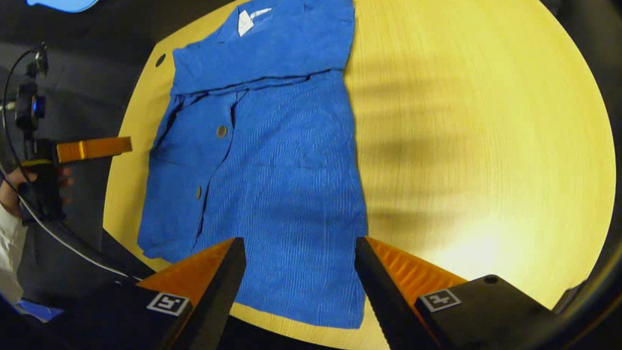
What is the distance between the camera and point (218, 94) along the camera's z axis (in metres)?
0.373

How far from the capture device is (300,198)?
0.913ft

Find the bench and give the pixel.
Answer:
(515,133)

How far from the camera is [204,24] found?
49.9cm

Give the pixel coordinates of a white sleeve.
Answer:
[1,245]

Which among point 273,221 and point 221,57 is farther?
point 221,57

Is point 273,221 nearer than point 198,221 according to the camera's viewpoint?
Yes

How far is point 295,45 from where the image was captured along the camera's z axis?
0.316 meters

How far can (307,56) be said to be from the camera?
0.990ft

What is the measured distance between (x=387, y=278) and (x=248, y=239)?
9.17 inches

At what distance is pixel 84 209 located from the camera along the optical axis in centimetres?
76.0

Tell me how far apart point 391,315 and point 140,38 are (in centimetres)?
98.9

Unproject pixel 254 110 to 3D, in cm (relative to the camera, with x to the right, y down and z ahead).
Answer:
(-8.3, -10.7, 33.4)

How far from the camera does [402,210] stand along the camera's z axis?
235 millimetres

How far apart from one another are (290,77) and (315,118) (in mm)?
86

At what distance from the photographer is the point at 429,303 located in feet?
0.241

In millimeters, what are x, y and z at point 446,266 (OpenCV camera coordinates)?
(140, 110, 202)

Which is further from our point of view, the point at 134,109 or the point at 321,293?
the point at 134,109

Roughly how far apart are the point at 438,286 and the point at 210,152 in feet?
1.197
